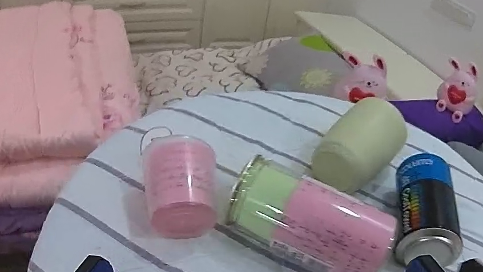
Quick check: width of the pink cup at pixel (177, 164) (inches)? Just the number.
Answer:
2.2
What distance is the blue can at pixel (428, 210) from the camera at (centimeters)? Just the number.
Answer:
28.7
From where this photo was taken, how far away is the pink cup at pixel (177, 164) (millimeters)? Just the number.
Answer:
283
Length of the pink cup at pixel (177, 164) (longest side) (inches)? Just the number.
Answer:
3.4
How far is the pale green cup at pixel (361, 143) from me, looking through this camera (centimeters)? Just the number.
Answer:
34.4
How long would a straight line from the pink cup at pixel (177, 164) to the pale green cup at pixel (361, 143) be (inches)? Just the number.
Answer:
7.1
